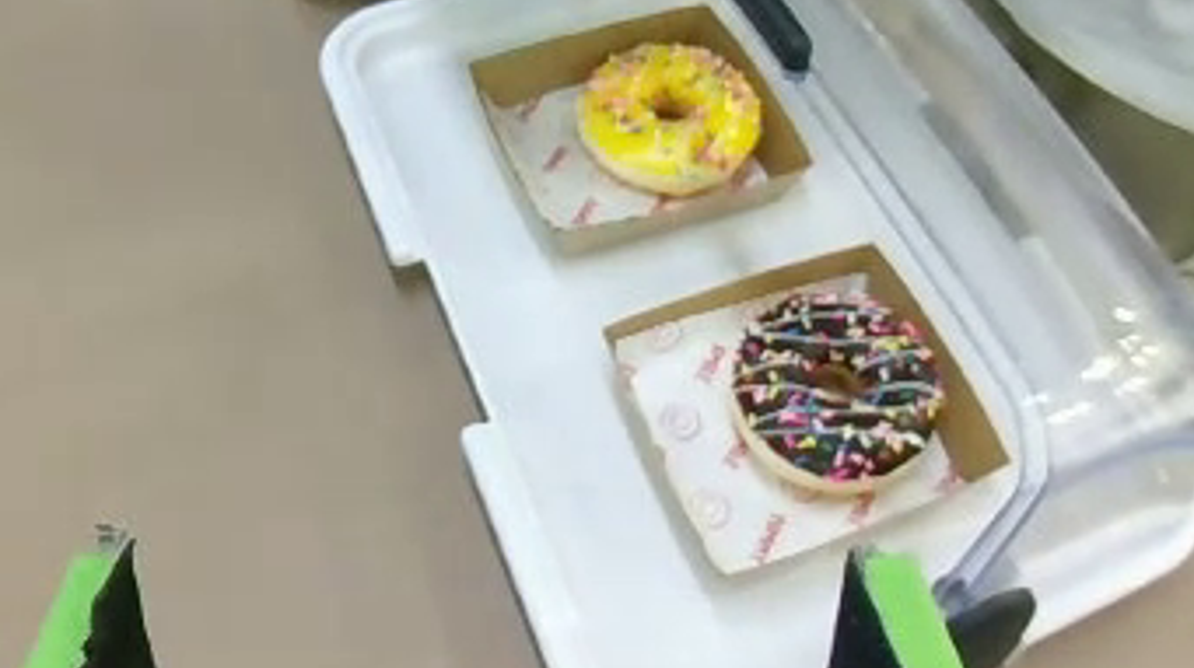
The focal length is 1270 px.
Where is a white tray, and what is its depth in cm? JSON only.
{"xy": [684, 666], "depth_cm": 48.8}
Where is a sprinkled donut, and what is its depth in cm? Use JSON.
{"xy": [838, 386], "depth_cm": 52.5}
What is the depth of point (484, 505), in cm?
55.1
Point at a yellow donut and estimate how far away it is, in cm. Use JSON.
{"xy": [667, 113], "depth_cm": 65.4}
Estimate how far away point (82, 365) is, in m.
0.613
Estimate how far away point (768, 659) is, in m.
0.485
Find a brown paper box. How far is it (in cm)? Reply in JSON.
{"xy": [551, 64], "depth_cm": 68.6}
